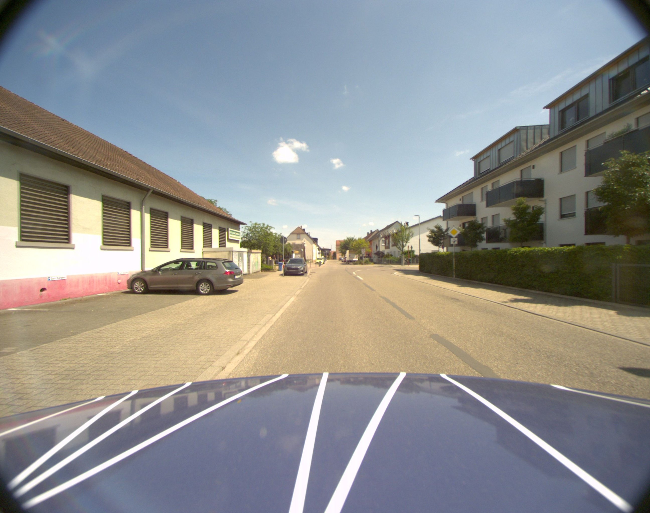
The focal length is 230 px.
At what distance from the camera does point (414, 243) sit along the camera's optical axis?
137 feet

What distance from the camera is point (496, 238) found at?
16592 mm

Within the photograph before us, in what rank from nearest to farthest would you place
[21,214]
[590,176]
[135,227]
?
1. [21,214]
2. [135,227]
3. [590,176]

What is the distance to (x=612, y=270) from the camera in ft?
23.5

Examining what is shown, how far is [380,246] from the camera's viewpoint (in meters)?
62.2

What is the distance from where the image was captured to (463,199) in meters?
23.7

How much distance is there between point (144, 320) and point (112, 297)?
493 centimetres

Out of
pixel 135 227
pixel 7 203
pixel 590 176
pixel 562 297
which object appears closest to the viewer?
pixel 7 203

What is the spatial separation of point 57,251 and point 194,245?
772 centimetres

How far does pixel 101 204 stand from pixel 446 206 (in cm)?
2610

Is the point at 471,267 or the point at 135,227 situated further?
the point at 471,267

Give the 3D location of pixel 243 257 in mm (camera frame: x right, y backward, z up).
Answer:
(-6605, -18103, 142)

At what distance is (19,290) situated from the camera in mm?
6697

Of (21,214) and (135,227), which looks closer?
(21,214)

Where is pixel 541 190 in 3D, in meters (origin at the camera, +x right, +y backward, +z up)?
(13.73, -14.56, 4.39)

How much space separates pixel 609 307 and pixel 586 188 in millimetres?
9168

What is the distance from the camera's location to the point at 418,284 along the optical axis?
42.8 feet

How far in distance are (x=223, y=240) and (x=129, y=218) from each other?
939cm

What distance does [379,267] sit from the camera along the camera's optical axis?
29983mm

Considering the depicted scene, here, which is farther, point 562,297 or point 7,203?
point 562,297

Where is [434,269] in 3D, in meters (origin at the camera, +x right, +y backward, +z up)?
(9.07, -19.07, -0.89)

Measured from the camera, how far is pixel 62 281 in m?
7.74

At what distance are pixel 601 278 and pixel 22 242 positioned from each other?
59.6 ft
